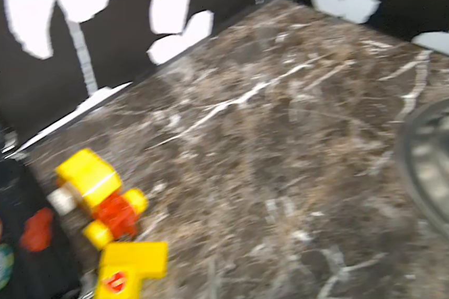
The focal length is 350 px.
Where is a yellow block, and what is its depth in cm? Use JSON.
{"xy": [146, 257], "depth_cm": 33.2}
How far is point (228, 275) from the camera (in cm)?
33.1
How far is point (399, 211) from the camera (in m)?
0.364
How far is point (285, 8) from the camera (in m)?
0.679
